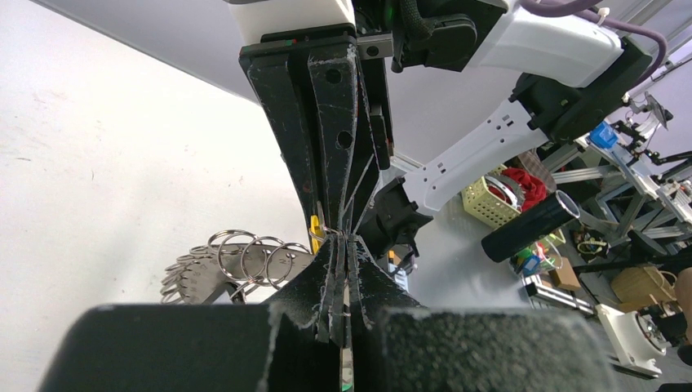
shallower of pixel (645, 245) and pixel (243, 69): Pixel (243, 69)
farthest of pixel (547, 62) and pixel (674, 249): Pixel (674, 249)
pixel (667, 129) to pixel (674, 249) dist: 109 cm
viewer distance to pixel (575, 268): 316 cm
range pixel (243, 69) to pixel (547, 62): 31 cm
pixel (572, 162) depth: 308 cm
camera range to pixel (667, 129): 272 cm
